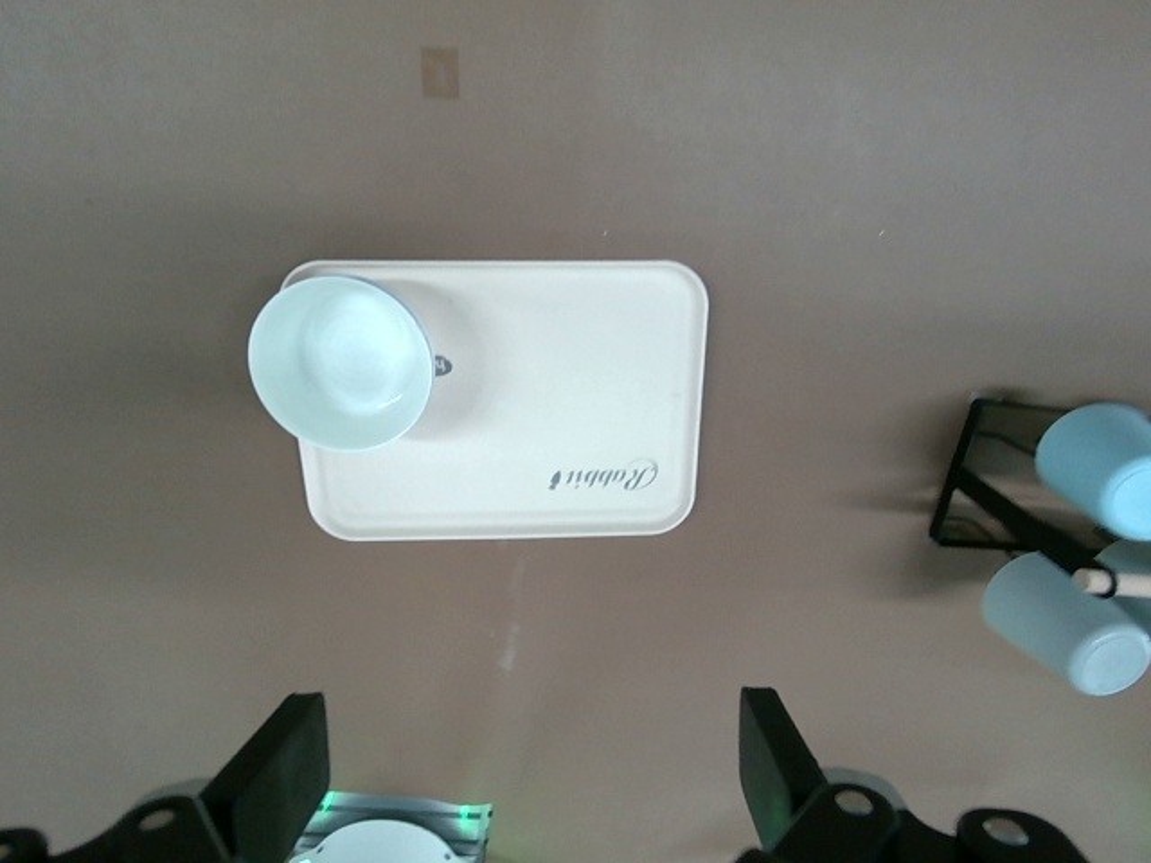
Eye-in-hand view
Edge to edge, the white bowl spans 12.1 centimetres.
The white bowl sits 49.8 centimetres from the camera.
